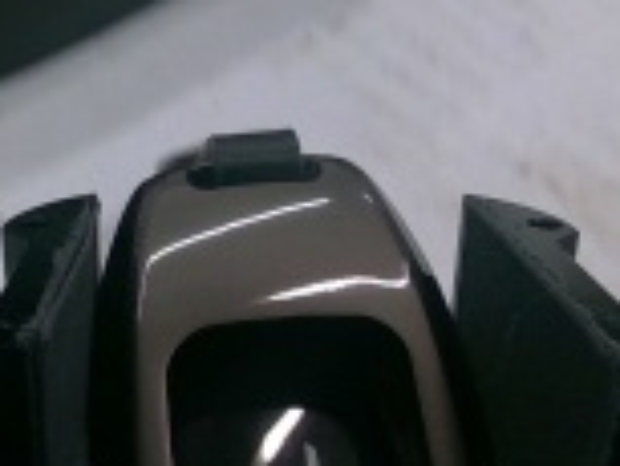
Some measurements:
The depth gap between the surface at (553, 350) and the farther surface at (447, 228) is 9.8 cm.
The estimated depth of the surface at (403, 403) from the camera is 9.5 cm.
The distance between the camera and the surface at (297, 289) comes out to 9.7 cm.
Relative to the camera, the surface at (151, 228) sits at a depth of 10.2 cm.
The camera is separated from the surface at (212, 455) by 9.0 cm.
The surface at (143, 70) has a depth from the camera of 19.1 cm.
